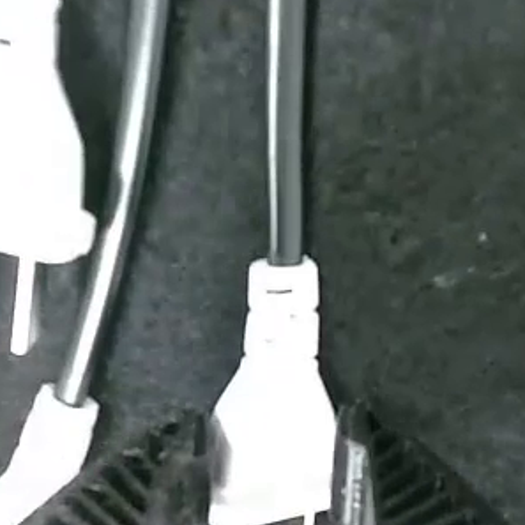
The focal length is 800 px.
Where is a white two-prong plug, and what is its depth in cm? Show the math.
Position in the image: (274, 418)
Endpoints: (215, 421), (334, 427)
Apparent span = √((334 − 215)² + (427 − 421)²) = 119 px
True span ≈ 1.8 cm
Distance = focal length × true span / apparent span = 800 × 1.8 / 119 = 12.1 cm
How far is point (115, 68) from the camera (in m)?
0.100
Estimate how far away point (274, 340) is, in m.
0.115
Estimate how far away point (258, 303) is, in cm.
11.3
